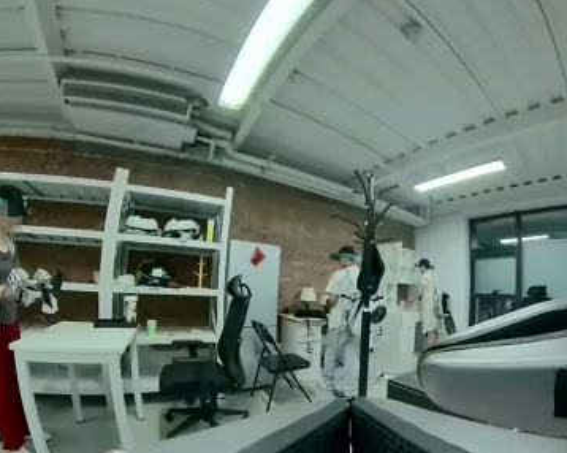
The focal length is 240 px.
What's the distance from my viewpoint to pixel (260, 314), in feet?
7.9 feet.
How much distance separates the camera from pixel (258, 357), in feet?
7.6 feet.
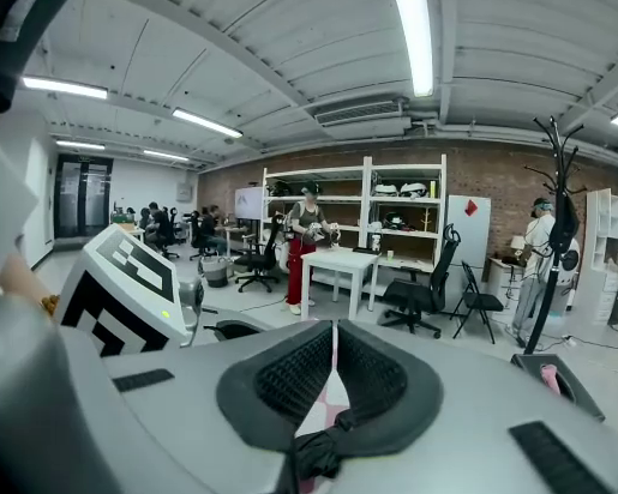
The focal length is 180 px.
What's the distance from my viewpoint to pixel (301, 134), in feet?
11.4 feet.
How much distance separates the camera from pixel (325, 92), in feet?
6.7 feet.
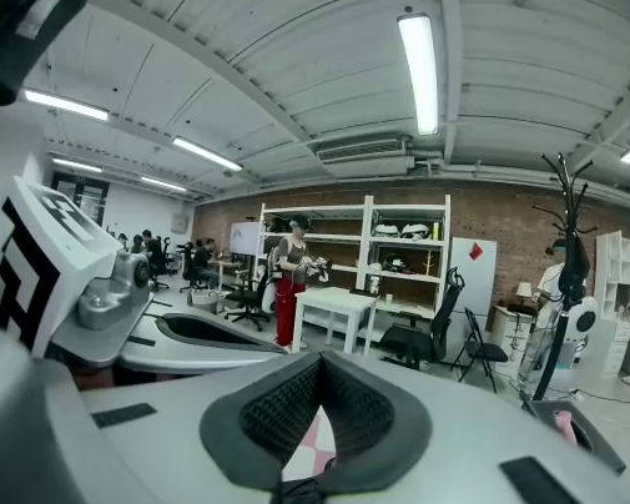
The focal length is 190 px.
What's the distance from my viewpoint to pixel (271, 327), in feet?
8.9 feet.
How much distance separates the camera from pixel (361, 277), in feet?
7.9 feet.
